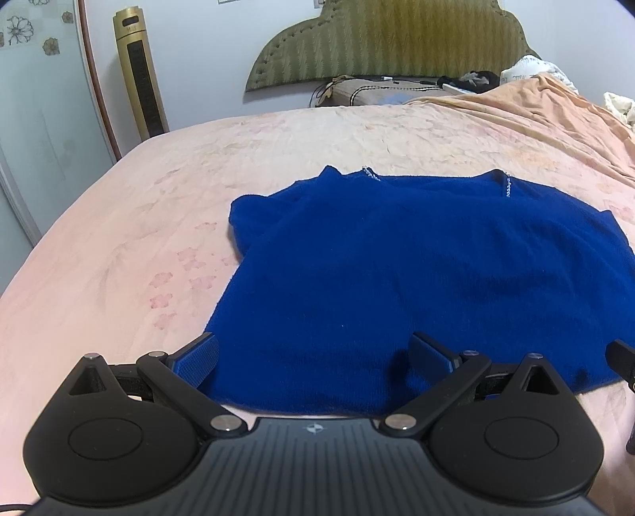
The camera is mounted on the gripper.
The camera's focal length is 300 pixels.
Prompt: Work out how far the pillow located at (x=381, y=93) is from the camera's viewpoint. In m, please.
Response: 0.912 m

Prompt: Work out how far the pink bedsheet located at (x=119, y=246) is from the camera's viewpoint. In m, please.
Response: 0.285 m

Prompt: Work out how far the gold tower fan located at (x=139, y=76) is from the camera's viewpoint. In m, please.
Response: 0.874 m

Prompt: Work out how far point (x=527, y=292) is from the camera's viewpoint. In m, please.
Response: 0.176 m

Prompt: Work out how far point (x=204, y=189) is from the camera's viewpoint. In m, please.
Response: 0.363 m

